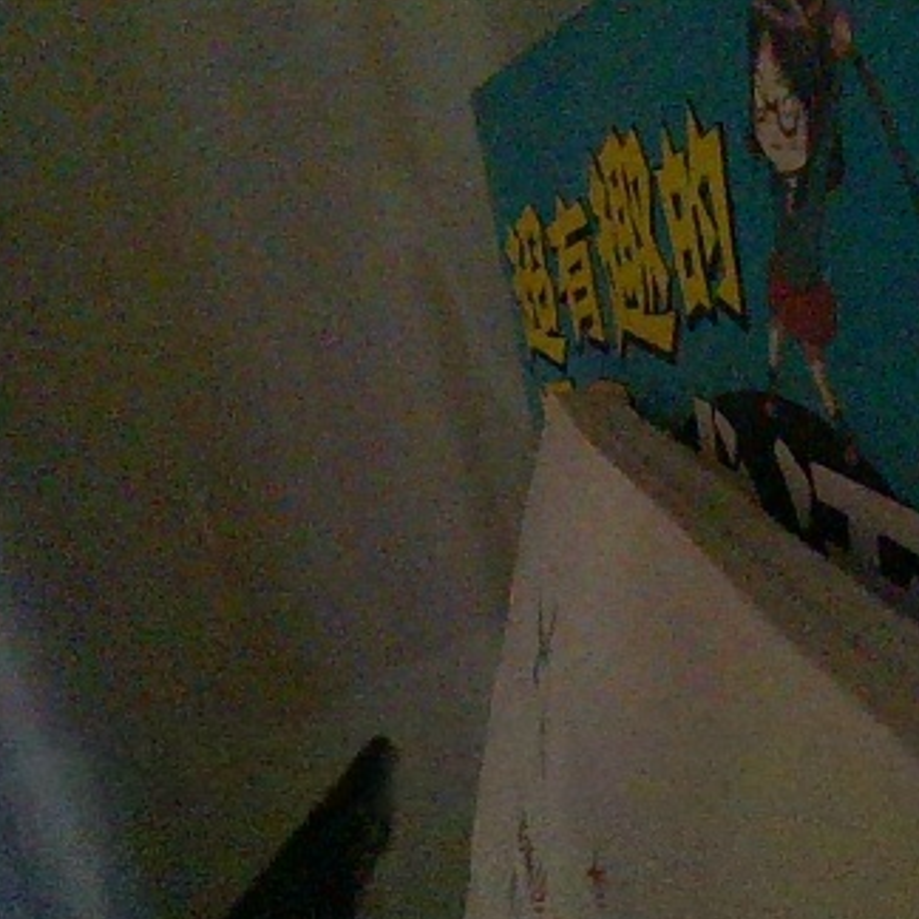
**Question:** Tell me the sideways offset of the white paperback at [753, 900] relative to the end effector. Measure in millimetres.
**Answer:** 10 millimeters to the right, roughly.

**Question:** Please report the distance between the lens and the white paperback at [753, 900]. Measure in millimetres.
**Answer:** Roughly 75 millimeters from the viewpoint.

